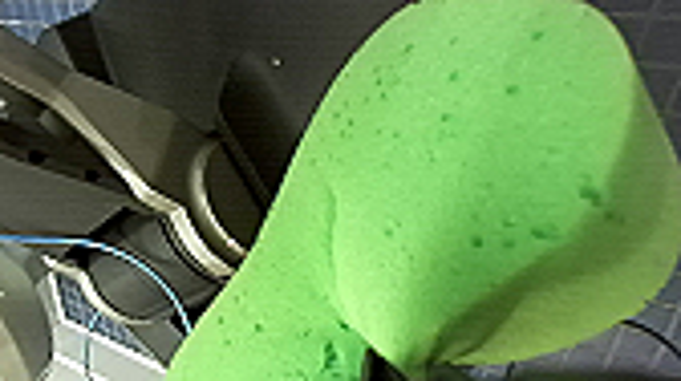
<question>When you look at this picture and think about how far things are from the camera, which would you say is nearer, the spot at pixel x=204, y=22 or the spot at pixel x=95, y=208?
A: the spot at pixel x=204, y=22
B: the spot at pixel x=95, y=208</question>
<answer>B</answer>
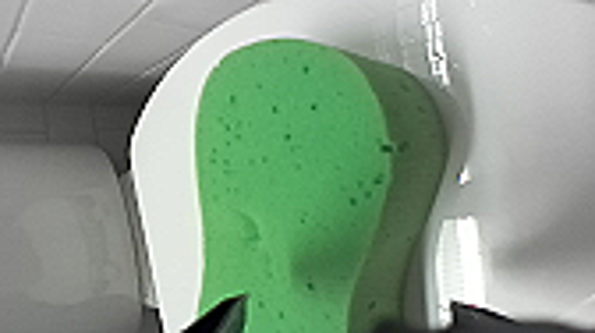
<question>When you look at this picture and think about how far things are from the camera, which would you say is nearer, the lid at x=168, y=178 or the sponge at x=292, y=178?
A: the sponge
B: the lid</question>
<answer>A</answer>
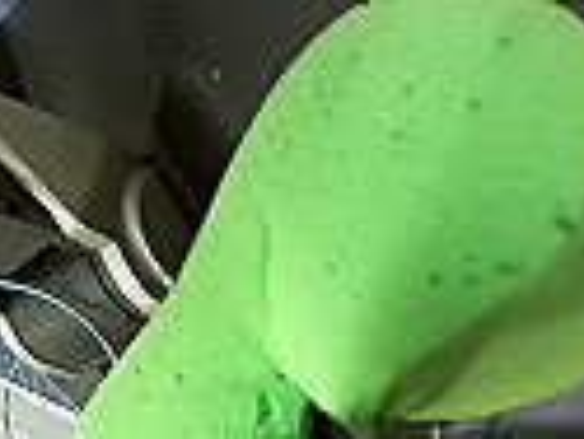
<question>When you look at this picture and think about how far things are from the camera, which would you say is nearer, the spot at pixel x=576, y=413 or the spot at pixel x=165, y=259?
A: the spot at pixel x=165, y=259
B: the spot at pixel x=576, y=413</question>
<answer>A</answer>
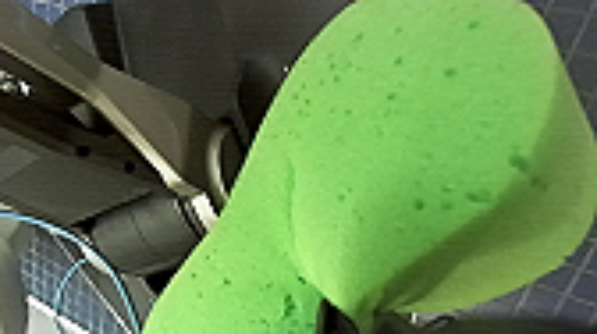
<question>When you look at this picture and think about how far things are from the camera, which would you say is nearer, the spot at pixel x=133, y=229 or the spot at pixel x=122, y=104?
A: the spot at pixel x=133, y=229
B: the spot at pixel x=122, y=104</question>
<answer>B</answer>
